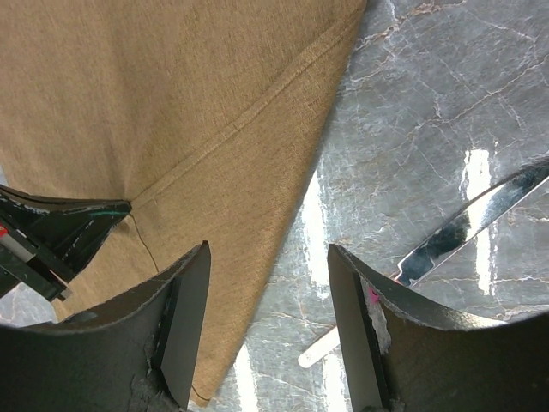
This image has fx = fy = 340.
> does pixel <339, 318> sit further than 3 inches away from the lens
Yes.
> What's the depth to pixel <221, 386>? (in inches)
About 13.6 inches.
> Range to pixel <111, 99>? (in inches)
About 12.1 inches.
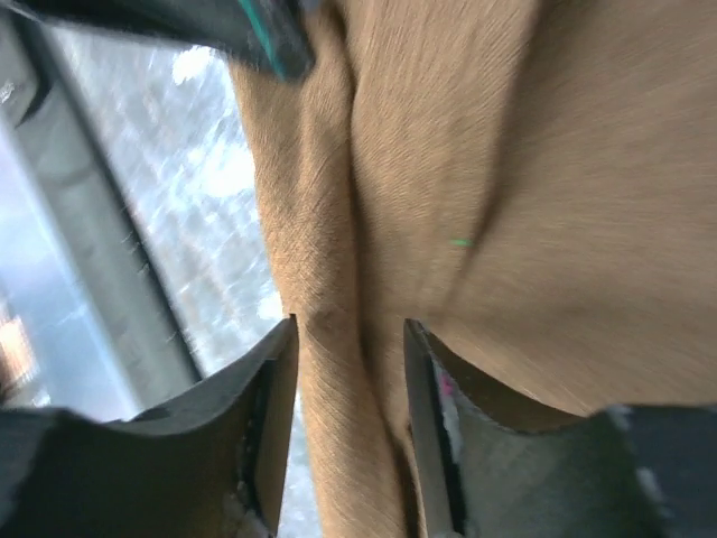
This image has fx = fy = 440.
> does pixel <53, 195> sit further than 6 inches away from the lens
Yes.
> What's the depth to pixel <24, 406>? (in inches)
About 25.3 inches.
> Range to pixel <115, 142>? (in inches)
About 10.1 inches.
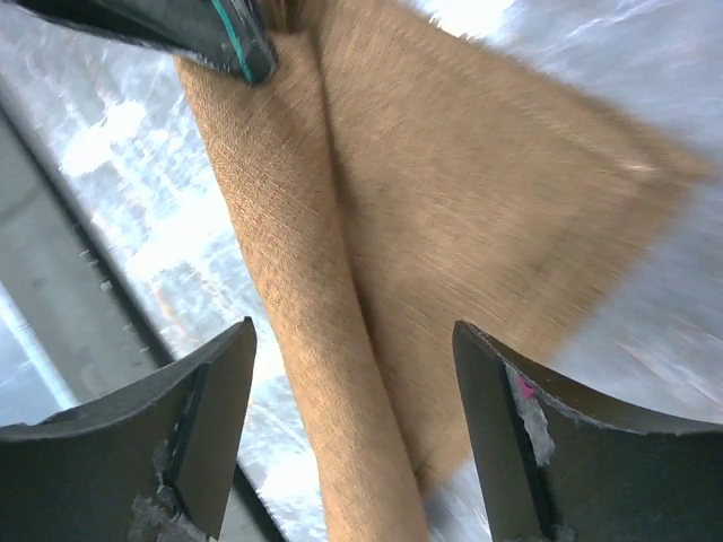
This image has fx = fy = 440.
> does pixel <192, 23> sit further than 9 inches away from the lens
No.
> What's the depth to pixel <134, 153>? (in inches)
About 9.4 inches.
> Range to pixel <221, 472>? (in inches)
About 4.4 inches.
